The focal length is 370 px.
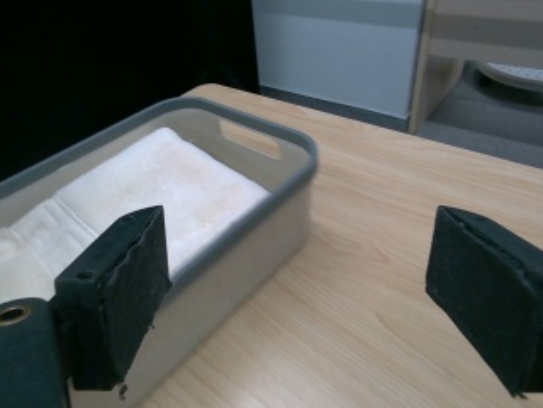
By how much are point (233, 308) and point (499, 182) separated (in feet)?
0.920

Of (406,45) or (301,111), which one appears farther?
(406,45)

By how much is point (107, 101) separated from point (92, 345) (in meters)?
1.179

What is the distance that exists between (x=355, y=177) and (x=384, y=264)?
0.383 ft

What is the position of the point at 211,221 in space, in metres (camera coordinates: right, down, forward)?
(-0.046, 0.014, 0.282)

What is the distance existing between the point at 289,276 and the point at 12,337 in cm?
25.4

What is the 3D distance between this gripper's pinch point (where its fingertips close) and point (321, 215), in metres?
0.242

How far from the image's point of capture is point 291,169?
31.9cm

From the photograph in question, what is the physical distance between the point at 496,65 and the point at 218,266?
1.818 metres

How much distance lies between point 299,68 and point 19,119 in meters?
1.021

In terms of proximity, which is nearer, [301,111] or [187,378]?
[187,378]

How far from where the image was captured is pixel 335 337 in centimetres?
25.7

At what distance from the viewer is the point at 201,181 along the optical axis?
309 mm

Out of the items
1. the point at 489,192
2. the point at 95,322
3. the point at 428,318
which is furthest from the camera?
the point at 489,192

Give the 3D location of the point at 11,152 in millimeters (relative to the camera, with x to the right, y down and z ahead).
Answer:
(-665, -132, 925)

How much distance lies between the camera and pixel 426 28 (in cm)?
120.9

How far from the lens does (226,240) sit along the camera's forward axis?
0.221m

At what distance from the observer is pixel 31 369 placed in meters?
0.049

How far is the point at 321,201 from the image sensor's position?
364mm

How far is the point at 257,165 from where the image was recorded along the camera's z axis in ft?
1.149

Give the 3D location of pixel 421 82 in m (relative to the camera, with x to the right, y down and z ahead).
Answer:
(0.538, -0.435, 1.325)

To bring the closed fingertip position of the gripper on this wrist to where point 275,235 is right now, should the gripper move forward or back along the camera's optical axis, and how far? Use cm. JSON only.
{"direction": "forward", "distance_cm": 15.8}

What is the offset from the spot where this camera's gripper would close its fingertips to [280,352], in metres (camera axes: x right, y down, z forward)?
(-0.001, 0.096, 0.141)

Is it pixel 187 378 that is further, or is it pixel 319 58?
pixel 319 58

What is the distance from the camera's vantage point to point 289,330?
265 mm

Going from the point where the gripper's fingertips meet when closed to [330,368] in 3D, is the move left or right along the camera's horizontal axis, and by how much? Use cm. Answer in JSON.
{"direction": "right", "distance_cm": 3.1}

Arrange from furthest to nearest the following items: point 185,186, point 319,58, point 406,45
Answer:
1. point 319,58
2. point 406,45
3. point 185,186
